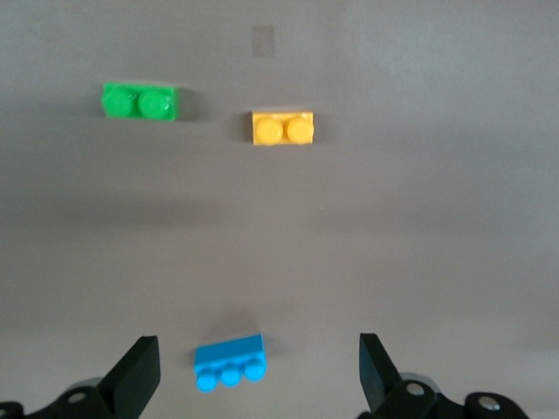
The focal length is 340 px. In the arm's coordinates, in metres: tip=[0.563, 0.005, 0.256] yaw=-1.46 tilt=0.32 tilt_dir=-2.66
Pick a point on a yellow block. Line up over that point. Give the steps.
Yellow block: pixel (274, 128)
Going straight down, the gripper lands at: (246, 184)
Gap right in the picture ≈ 0.031 m
Gap up in the picture ≈ 0.071 m
Picture right, in the arm's axes = (cos(yaw), sin(yaw)) = (cos(-1.46), sin(-1.46)) = (0.111, -0.994)
Picture up, in the arm's axes = (-sin(yaw), cos(yaw)) = (0.994, 0.111)
Move = gap right · picture right + gap up · picture up = 0.031 · (0.111, -0.994) + 0.071 · (0.994, 0.111) = (0.074, -0.023) m
New position = tip + move = (0.563, 0.005) + (0.074, -0.023) = (0.637, -0.018) m
Length of the move = √(0.074² + (-0.023)²) = 0.077 m
Lined up to begin with (within 0.02 m)? 0.077 ≥ 0.02, so no
